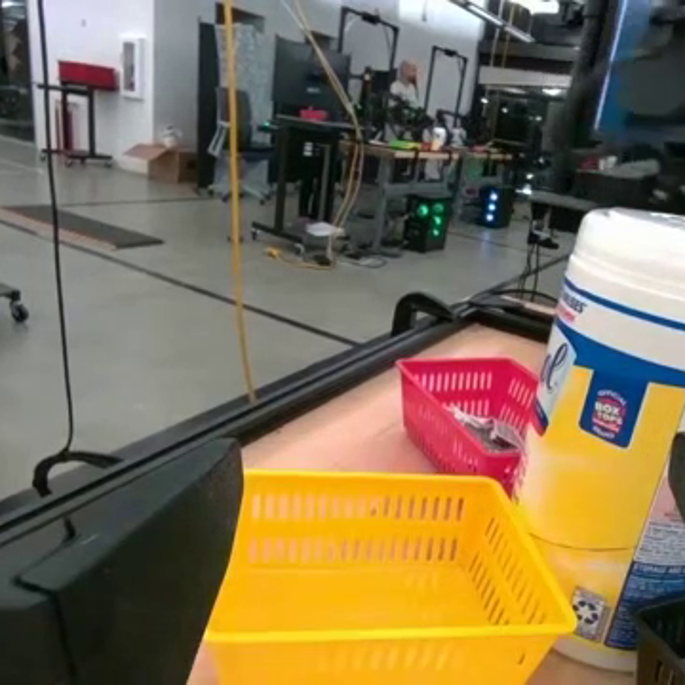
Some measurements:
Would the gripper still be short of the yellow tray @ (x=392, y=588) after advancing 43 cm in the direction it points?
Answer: No.
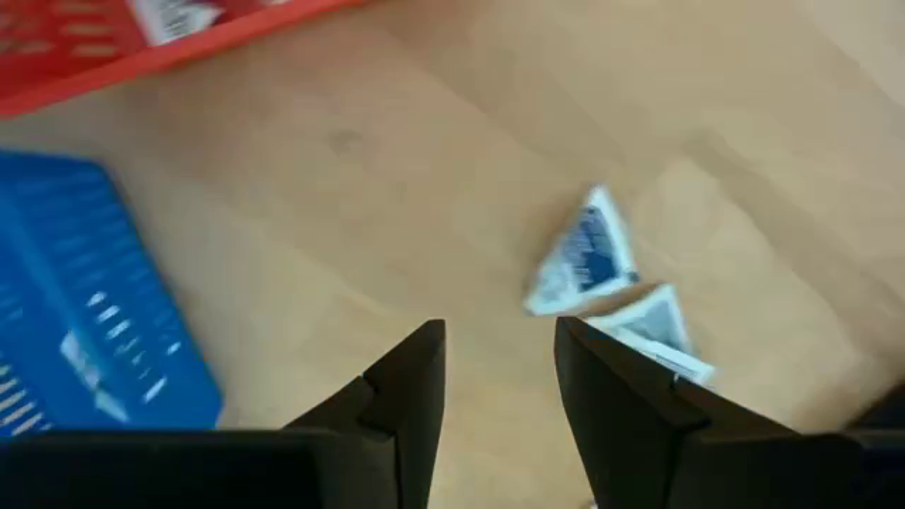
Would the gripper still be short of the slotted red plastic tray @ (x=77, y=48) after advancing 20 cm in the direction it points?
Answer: No.
